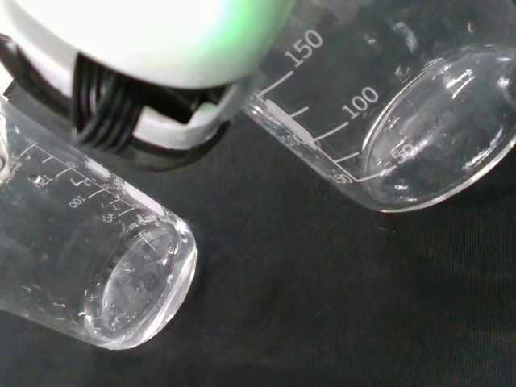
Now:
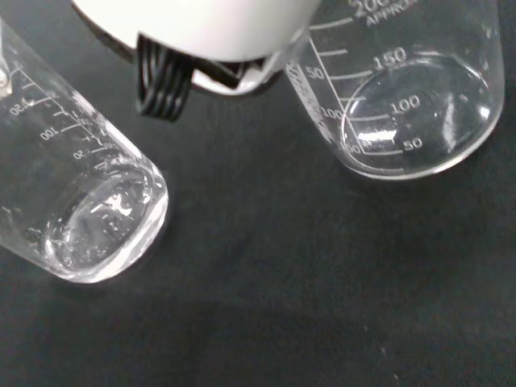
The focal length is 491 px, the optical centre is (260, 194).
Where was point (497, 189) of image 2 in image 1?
out of view
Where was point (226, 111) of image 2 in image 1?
[249, 155]
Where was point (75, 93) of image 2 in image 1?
[89, 161]
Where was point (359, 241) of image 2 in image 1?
[395, 284]
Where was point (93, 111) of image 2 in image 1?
[108, 176]
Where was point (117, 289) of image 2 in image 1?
[152, 355]
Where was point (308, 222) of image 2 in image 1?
[338, 267]
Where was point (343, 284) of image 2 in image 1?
[381, 335]
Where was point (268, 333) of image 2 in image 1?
out of view
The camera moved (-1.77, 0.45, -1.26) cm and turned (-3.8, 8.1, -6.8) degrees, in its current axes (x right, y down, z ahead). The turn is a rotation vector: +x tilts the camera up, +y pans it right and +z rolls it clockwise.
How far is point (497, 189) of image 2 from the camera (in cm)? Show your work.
Same point in image 1: out of view, so can't triangulate
Depth by eye ≈ 15.7 cm
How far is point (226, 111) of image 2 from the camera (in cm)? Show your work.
Same point in image 1: (249, 155)
Lens distortion: small
Corrected for the turn = (249, 155) rotated by (3.8, -8.1, 6.8) degrees = (185, 116)
Shift in x = 185 − 226 = -41 px
Pixels from centre = 185 − 260 = -75 px
Depth = (focal length × move right − pixels from centre × move ahead) ÷ shift = (491 × (-1.77) − (-75) × (-1.26)) ÷ (-41) = (-869.07 − 94.5) ÷ (-41) = -963.57 ÷ (-41) = 23.5 cm
